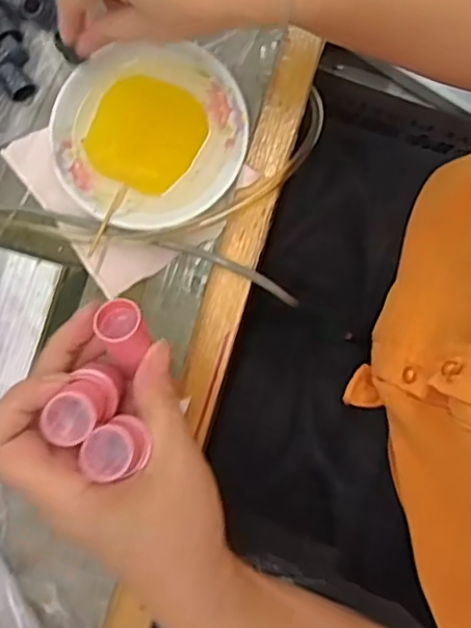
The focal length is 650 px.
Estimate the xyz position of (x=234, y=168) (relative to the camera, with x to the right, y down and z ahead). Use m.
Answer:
(0.000, -0.100, 0.425)

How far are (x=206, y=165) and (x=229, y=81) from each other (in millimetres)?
61

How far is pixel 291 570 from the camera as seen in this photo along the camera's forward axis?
69.4 centimetres

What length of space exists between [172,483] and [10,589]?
21.5 centimetres

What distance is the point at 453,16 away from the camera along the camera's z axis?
0.326 metres

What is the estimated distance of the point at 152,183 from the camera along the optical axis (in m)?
0.436

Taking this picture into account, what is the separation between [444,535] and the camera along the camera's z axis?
1.193 ft

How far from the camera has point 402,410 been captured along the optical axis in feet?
1.429

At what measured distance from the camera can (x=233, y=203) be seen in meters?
0.434

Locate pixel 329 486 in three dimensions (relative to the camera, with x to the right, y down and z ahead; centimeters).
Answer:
(7.3, 12.4, 52.6)

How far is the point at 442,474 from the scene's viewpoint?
0.379 m

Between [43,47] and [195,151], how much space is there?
149 millimetres

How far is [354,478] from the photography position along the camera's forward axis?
52.0cm

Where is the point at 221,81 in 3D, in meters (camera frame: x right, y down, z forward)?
(-0.009, -0.163, 0.430)

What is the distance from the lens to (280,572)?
0.698 metres
